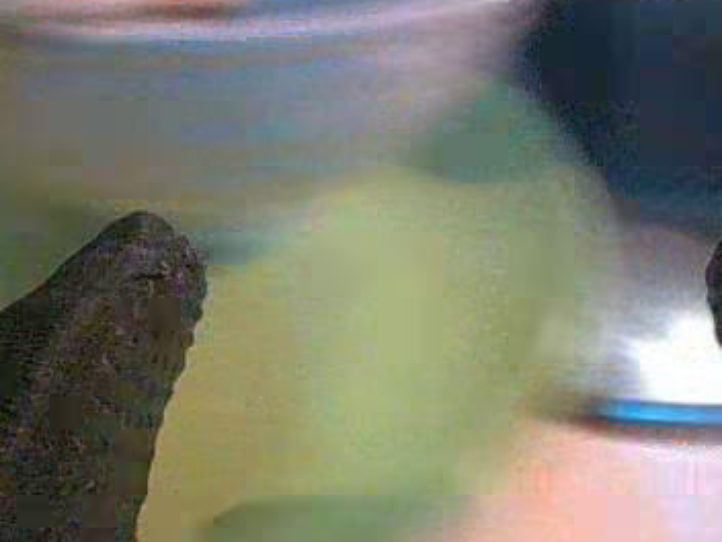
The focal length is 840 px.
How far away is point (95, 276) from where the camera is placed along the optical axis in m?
0.083

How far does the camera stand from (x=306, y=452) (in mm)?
141

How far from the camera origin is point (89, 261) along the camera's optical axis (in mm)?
86

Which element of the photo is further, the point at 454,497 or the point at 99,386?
the point at 454,497

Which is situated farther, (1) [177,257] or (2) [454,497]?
(2) [454,497]

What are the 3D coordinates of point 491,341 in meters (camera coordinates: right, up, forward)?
(0.026, -0.014, 0.167)

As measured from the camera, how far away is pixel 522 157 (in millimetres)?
224

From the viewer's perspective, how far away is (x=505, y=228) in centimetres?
19.6

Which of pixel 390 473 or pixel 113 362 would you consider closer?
pixel 113 362

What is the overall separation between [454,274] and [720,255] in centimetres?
8.4

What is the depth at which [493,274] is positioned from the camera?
0.598 ft

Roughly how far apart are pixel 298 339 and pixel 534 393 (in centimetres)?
4.6

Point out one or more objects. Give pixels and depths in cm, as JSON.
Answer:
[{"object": "green bowl", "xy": [339, 323], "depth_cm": 16.7}]

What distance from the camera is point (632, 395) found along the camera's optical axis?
0.545 feet

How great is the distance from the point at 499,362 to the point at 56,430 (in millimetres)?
107

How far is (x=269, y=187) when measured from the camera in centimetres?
16.4

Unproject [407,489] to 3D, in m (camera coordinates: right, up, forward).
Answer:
(0.008, -0.036, 0.141)
